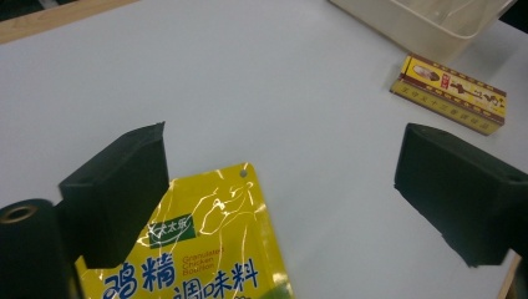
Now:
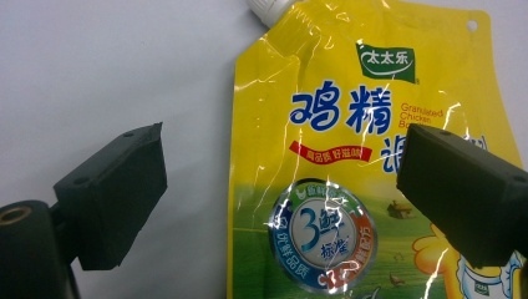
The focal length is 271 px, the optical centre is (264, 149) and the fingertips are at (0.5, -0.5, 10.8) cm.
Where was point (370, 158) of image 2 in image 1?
out of view
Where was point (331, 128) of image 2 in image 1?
[134, 294]
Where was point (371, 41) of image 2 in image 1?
[160, 219]
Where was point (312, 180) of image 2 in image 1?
out of view
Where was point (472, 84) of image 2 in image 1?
[247, 216]
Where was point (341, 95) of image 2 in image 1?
[135, 269]
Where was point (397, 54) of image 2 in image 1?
[179, 221]
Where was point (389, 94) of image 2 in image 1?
[170, 255]
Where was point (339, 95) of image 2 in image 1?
[134, 269]
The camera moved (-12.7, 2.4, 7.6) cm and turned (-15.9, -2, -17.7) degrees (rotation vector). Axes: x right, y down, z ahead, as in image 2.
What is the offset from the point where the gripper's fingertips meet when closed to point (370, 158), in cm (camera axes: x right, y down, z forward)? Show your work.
Match in image 1: out of view, so can't triangulate
Depth ≈ 11.8 cm
Right of the camera = (x - centre x) * depth / focal length = (370 - 264) * 11.8 / 271 = 4.6 cm
Down from the camera = (y - centre y) * depth / focal length = (158 - 149) * 11.8 / 271 = 0.4 cm
Offset = (right, down, depth) - fingertips = (4.6, 0.4, 11.8) - (0.5, -0.5, 10.8) = (4.1, 0.9, 1.0) cm
Is that point where the fingertips would close? maybe
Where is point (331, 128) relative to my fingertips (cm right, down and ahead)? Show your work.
Match in image 1: (134, 294)
Lens distortion: small
Without the rotation = (134, 294) rotated by (15.9, 2, 17.7) degrees = (132, 168)
Shift in x = 132 - 331 = -199 px
Pixels from centre = 132 - 264 = -132 px
Depth = (focal length * move right - pixels from centre * move ahead) / shift = (271 * (-12.7) - (-132) * 7.6) / (-199) = (-3441.7 - (-1003.2)) / (-199) = -2438.5 / (-199) = 12.3 cm
Right of the camera = (x - centre x) * depth / focal length = (331 - 264) * 12.3 / 271 = 3.0 cm
Down from the camera = (y - centre y) * depth / focal length = (128 - 149) * 12.3 / 271 = -1.0 cm
Offset = (right, down, depth) - fingertips = (3.0, -1.0, 12.3) - (0.5, -0.5, 10.8) = (2.5, -0.5, 1.5) cm
Is that point where the fingertips would close? no
